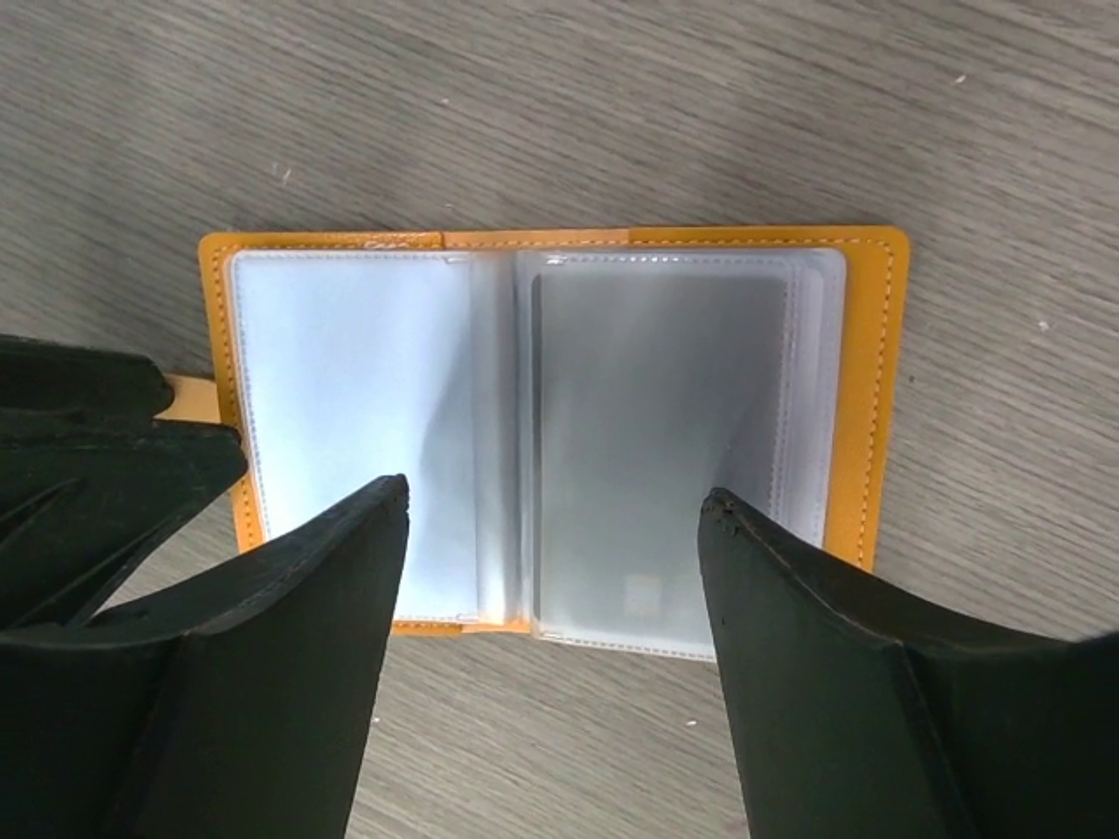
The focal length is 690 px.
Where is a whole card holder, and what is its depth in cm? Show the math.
Location: (562, 385)
Opposite edges: (554, 231), (558, 640)
Size in pixels = √((558 − 554)² + (640 − 231)²) = 409 px
True size ≈ 10.1 cm
Distance from the camera = focal length × true size / size in pixels = 690 × 10.1 / 409 = 17.0 cm
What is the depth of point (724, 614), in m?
0.127
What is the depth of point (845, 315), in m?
0.146
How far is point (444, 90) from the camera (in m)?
0.156
